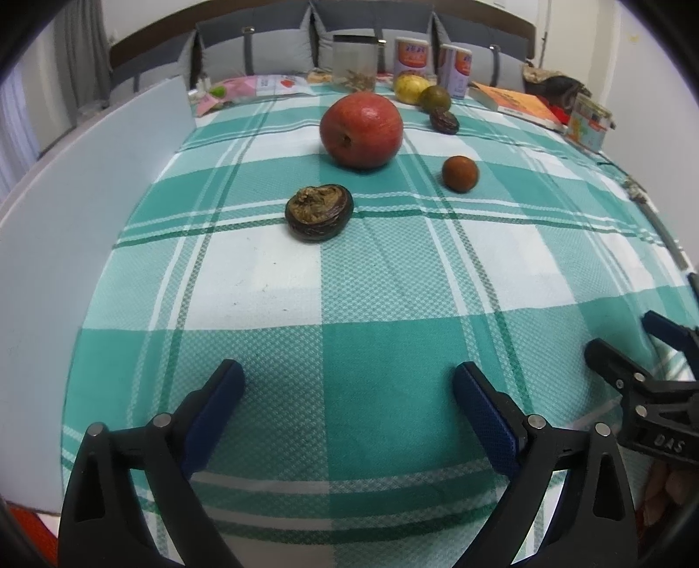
Splitting the image with a vertical line between the dark shrivelled fruit at (316, 213) and the orange book, is the dark shrivelled fruit at (316, 213) in the left or right part?
left
If the robot exchanged the positions of the orange book and the dark shrivelled fruit at (316, 213), would the orange book appear on the right or left of the dark shrivelled fruit at (316, 213)?
left
Suppose someone stood far beyond both objects, looking straight back toward the camera. Which would be nearer to them, the orange book or the small brown fruit at (459, 170)?
the orange book
Would the orange book need a longer hook than the dark shrivelled fruit at (316, 213) to pull it in to the camera?
yes
